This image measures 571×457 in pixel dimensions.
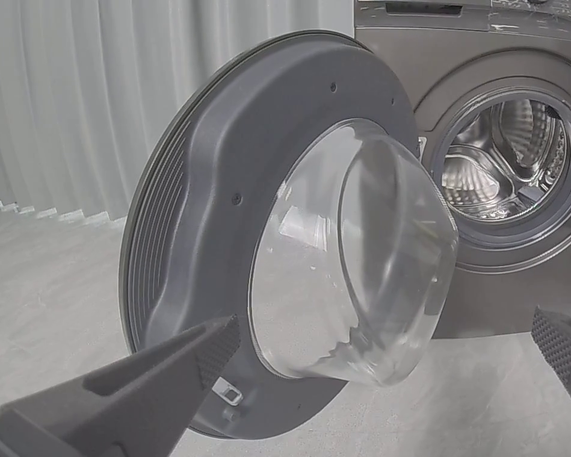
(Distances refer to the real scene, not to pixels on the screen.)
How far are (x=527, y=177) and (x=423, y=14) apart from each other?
630mm

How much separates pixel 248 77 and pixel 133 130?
1.209m

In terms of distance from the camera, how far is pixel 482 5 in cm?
32.3

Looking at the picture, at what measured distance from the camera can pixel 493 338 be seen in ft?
2.259

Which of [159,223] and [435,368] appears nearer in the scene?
[159,223]

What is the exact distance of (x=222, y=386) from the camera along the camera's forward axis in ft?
0.785

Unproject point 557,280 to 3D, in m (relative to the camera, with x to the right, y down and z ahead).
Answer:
(0.601, 0.155, 0.544)

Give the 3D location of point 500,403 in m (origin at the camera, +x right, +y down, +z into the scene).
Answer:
(0.432, 0.415, 0.549)

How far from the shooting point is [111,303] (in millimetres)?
1065

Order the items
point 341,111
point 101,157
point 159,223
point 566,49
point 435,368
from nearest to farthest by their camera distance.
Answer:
point 159,223 < point 341,111 < point 566,49 < point 435,368 < point 101,157

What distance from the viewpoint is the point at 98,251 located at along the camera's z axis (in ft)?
4.386

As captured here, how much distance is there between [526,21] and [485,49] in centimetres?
8.6

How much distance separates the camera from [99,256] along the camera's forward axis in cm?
130.4

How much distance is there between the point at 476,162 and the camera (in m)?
0.741

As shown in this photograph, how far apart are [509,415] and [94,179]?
173.0cm

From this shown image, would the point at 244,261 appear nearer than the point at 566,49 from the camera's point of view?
Yes

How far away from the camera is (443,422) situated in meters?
0.562
